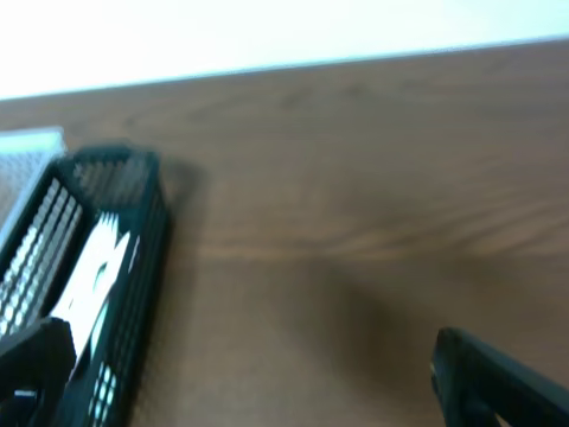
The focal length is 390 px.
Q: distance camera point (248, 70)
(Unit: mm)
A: 596 millimeters
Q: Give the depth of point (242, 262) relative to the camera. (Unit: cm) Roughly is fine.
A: 39 centimeters
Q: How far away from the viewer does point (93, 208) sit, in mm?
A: 429 millimeters
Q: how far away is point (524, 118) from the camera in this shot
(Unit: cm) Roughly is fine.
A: 47 centimeters
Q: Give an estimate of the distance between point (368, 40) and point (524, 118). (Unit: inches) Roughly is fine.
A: 9 inches
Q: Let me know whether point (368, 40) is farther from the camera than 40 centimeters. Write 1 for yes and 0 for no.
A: 1
